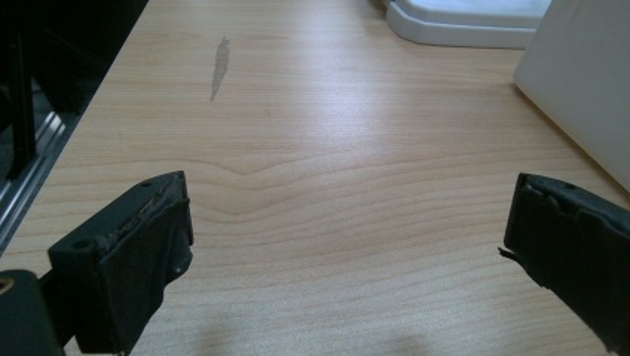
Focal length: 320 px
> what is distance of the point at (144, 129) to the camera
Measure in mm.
174 mm
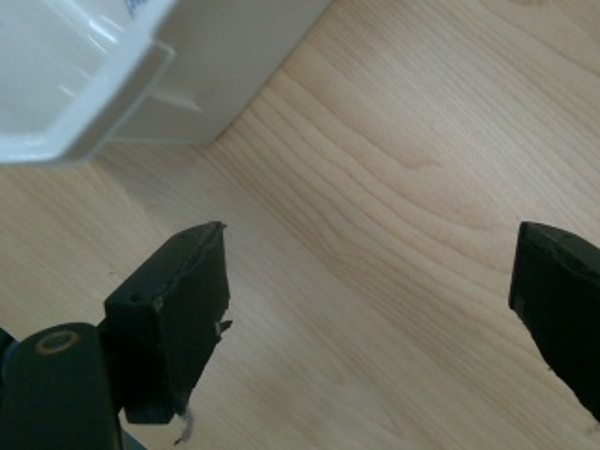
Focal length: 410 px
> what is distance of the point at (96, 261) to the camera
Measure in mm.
256 mm
